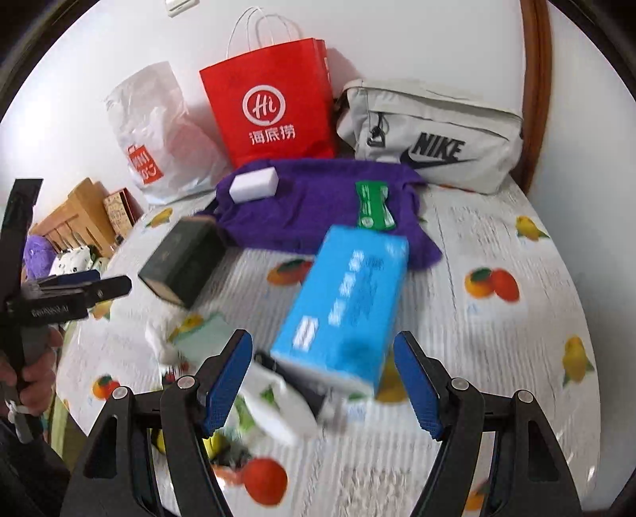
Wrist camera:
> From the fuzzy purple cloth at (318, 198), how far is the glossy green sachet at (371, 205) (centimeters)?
9.4 cm
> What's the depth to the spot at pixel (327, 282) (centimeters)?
22.1 cm
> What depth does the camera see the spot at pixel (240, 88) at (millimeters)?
345 mm
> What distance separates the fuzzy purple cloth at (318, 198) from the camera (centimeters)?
40.2 cm
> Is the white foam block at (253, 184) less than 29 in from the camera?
yes
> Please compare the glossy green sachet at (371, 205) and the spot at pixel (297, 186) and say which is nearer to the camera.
the glossy green sachet at (371, 205)
